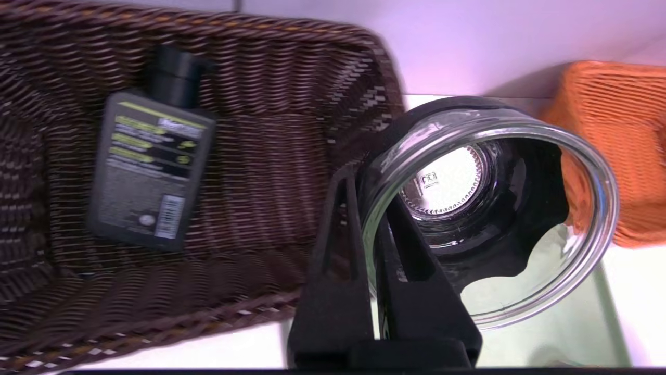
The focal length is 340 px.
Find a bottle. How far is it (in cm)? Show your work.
Pixel: (158, 132)
Endpoints: (135, 243), (174, 47)
Size in the image = √((174 − 135)² + (243 − 47)²) = 200 px
Actual size ≈ 13.8 cm
Distance from the camera = focal length × actual size ÷ size in the image = 340 × 13.8 ÷ 200 = 23.5 cm
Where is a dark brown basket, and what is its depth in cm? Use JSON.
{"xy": [102, 298], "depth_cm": 20.9}
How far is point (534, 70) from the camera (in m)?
0.376
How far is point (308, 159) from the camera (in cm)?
32.2
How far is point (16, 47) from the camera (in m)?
0.204
